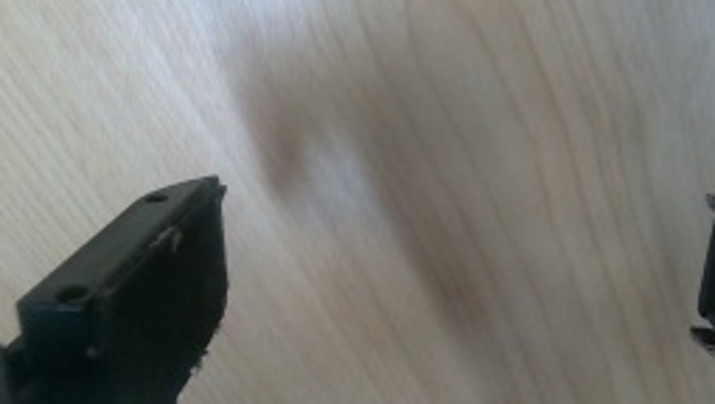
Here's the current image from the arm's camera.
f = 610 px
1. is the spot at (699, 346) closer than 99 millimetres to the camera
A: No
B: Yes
A
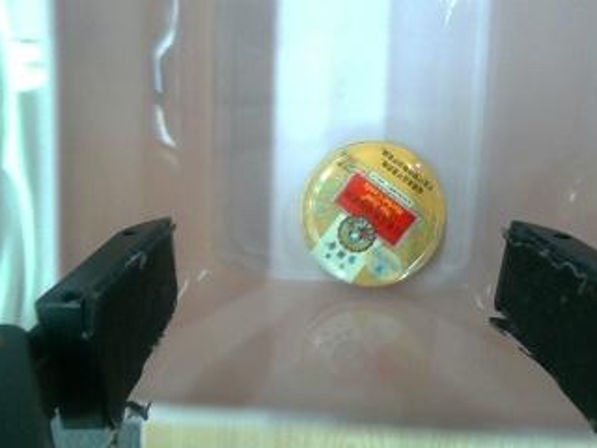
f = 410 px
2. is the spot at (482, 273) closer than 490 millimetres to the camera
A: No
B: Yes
B
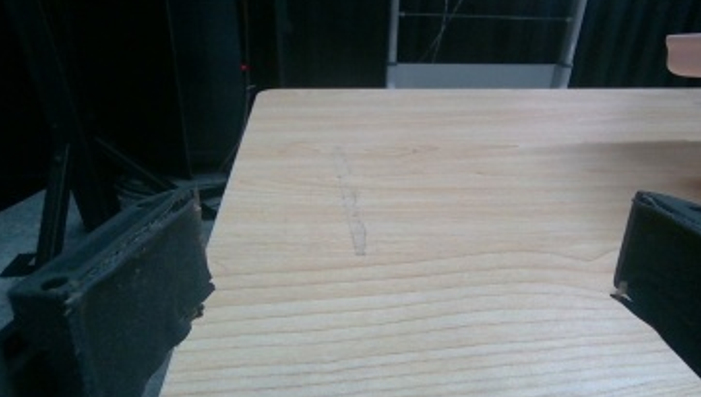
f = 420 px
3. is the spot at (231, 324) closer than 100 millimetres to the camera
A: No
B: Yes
A
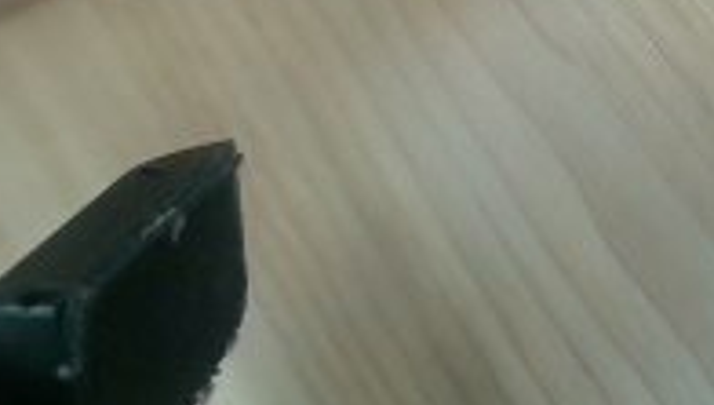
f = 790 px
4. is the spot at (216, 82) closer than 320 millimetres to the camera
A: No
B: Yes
B
